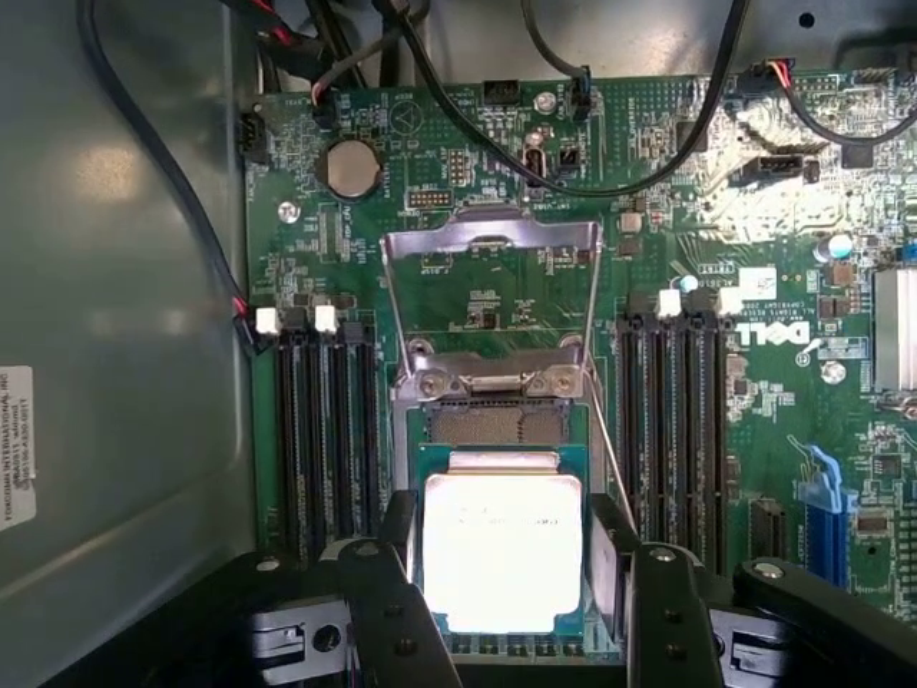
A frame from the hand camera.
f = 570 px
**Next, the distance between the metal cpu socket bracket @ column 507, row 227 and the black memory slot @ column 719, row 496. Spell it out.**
Five inches.

